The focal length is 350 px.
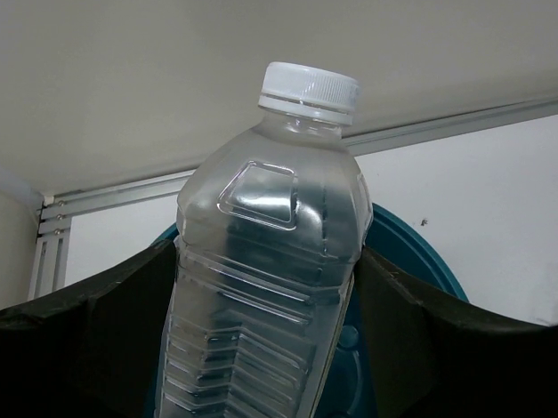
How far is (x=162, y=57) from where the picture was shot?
442 millimetres

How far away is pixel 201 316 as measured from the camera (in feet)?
0.48

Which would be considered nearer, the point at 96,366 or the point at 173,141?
the point at 96,366

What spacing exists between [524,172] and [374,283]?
22.85 inches

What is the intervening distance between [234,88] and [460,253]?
1.336ft

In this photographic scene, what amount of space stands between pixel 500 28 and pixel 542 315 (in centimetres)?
39.4

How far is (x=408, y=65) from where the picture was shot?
515 millimetres

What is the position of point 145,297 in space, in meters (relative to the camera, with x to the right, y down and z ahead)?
(-0.044, 0.029, 0.113)

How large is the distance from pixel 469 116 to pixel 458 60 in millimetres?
143

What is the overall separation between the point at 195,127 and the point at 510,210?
50.8 cm

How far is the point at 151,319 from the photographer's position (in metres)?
0.12

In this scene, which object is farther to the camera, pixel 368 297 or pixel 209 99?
pixel 209 99

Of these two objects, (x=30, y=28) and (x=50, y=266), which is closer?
(x=30, y=28)

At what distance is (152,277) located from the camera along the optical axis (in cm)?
12.1

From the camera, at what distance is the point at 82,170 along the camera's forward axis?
61.2 cm

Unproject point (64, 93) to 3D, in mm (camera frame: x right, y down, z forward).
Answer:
(-289, -155, 467)

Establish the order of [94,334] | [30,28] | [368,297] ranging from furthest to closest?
[30,28]
[368,297]
[94,334]

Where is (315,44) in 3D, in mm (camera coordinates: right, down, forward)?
(48, -216, 459)

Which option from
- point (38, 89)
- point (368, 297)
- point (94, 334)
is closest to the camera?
point (94, 334)

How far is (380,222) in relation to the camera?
0.26m

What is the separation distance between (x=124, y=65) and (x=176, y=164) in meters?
0.22

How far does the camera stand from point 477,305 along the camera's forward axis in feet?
1.55

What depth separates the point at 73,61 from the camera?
42.9 centimetres
